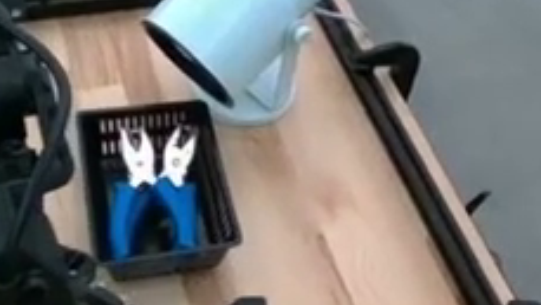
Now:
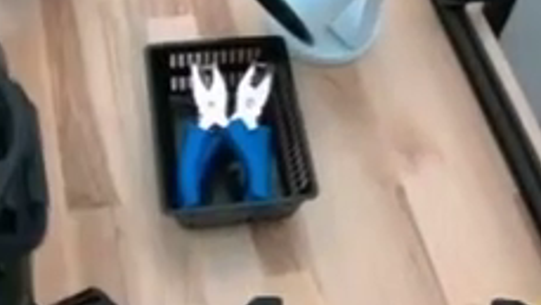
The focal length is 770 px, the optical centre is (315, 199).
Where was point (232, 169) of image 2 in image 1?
[162, 225]
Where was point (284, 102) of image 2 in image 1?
[208, 161]
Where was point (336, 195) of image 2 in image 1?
[260, 244]
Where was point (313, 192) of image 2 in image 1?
[237, 241]
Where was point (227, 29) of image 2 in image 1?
[153, 96]
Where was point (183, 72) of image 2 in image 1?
[112, 136]
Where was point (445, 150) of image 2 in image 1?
[360, 200]
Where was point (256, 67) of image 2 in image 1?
[181, 129]
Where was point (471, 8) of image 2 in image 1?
[378, 72]
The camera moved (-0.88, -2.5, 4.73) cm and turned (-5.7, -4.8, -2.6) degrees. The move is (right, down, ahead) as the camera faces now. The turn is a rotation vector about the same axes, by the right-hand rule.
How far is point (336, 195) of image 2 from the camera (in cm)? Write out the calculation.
In image 1: (260, 244)
Lens distortion: small
Corrected for the turn = (260, 244) rotated by (5.7, 4.8, 2.6) degrees = (324, 166)
Disparity in y = 166 - 195 = -29 px
Pixels from centre = 166 - 199 = -33 px
Depth = (focal length * move down - pixels from centre * move ahead) / disparity = (770 * (-2.5) - (-33) * 4.73) / (-29) = (-1925 - (-156.09)) / (-29) = -1768.91 / (-29) = 61.0 cm
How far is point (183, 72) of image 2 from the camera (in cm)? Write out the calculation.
In image 1: (112, 136)
Lens distortion: small
Corrected for the turn = (112, 136) rotated by (5.7, 4.8, 2.6) degrees = (182, 52)
Disparity in y = 52 - 72 = -20 px
Pixels from centre = 52 - 199 = -147 px
Depth = (focal length * move down - pixels from centre * move ahead) / disparity = (770 * (-2.5) - (-147) * 4.73) / (-20) = (-1925 - (-695.31)) / (-20) = -1229.69 / (-20) = 61.5 cm
